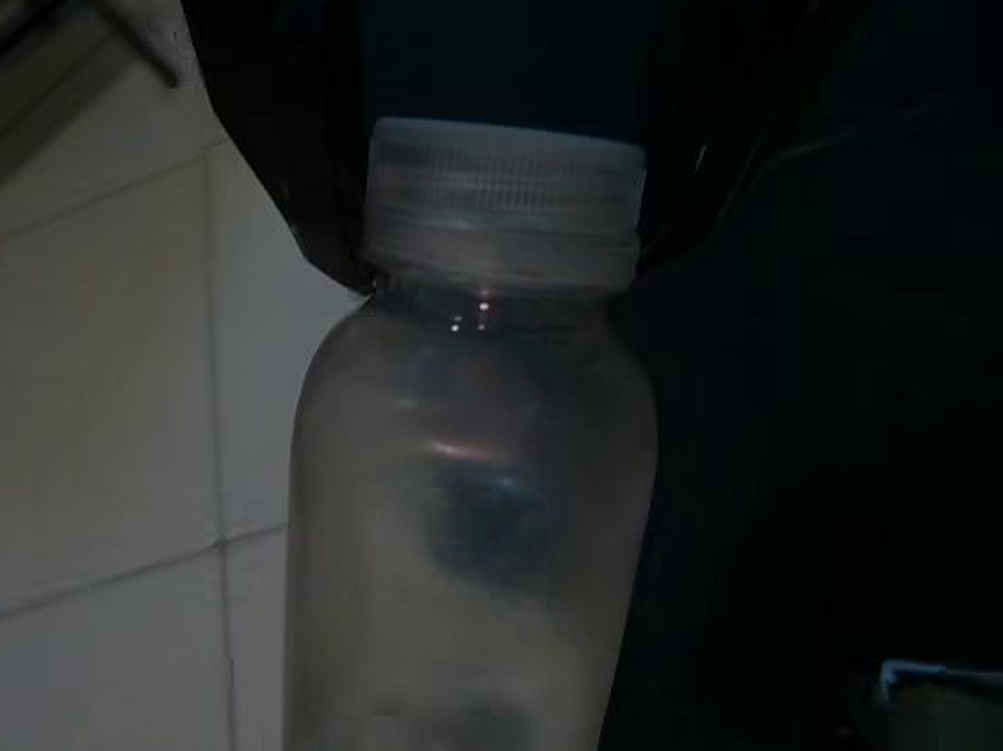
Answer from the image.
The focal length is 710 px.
required jaw opening for the white cap (centimetres): 1.7
range to the white cap (centimetres): 7.6
longest extent of the white cap (centimetres): 3.1
